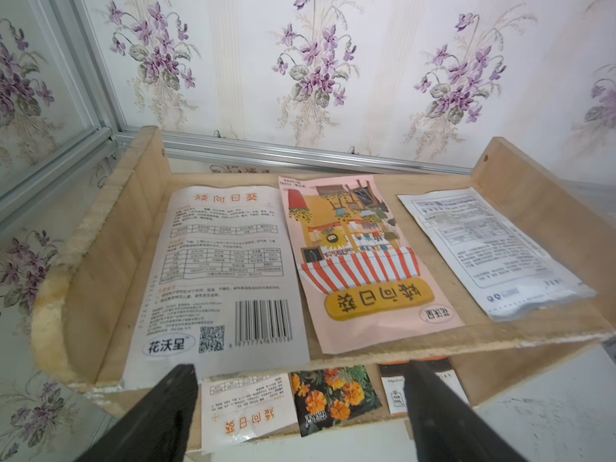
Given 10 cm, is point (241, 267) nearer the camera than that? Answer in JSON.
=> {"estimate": false}
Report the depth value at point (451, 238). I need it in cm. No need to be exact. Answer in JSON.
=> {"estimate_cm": 25}
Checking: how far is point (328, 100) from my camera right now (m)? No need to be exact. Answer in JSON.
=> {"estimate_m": 0.40}
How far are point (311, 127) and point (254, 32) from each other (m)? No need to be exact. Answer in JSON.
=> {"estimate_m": 0.15}
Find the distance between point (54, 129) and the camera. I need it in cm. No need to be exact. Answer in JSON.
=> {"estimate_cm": 34}
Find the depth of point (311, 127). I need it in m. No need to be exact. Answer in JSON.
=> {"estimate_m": 0.43}
